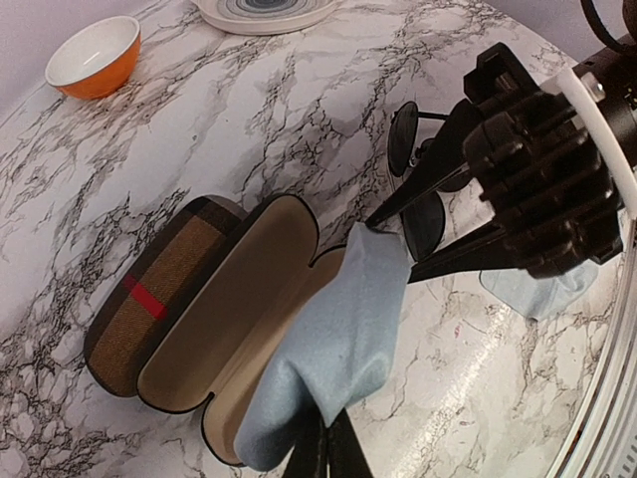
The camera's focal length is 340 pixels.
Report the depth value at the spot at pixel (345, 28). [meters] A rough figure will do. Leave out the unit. 0.35
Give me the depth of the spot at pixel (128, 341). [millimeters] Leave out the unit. 180
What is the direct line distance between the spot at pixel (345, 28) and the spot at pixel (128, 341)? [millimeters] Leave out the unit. 398
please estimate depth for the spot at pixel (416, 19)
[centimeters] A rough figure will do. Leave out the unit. 38
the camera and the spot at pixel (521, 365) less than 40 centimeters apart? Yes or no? yes
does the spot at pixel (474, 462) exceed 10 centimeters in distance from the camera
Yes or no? yes
